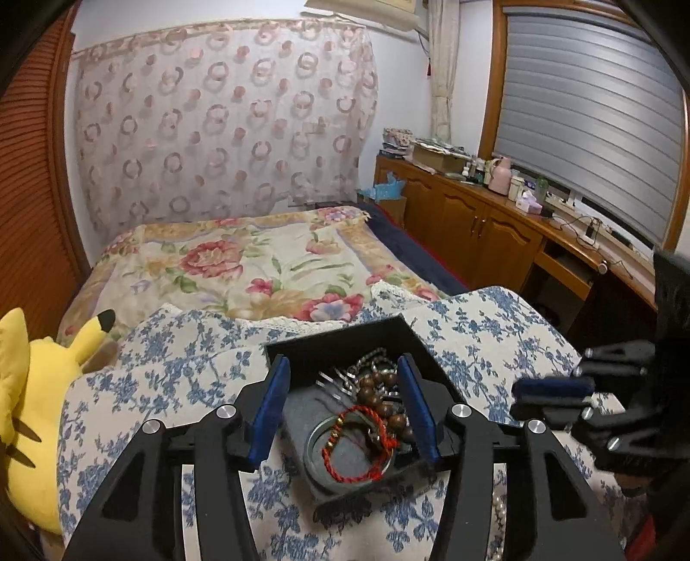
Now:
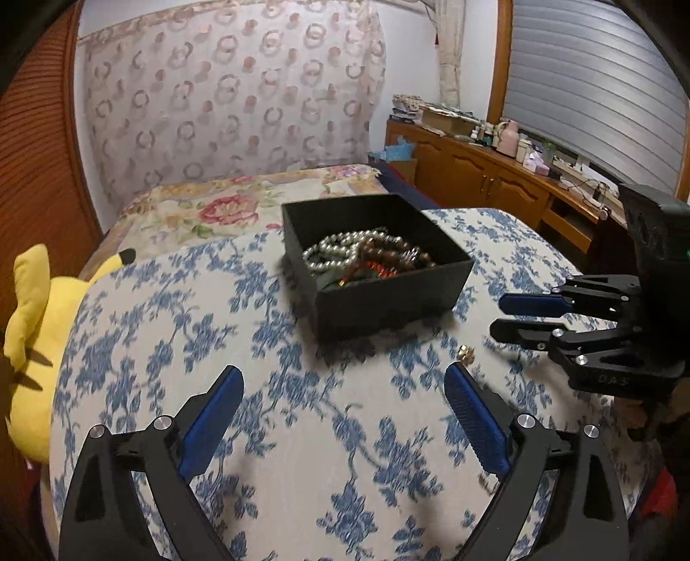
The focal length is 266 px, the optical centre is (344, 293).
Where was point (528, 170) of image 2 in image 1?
[521, 210]
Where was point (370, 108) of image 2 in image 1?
[360, 143]
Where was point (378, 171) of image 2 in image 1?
[368, 215]
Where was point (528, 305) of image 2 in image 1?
moved
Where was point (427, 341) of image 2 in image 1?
[422, 493]
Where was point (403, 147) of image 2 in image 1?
[393, 185]
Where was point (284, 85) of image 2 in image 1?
[273, 118]
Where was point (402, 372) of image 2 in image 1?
[396, 528]
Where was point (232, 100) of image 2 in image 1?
[220, 132]
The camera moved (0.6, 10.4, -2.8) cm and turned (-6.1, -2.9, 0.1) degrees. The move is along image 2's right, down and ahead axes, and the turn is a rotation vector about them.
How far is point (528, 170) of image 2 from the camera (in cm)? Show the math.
Match in image 1: (521, 210)
Lens distortion: too large to triangulate
Estimated depth ≈ 107.9 cm
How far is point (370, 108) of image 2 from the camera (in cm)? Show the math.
Match in image 1: (360, 143)
Lens distortion: too large to triangulate
Estimated depth ≈ 176.1 cm
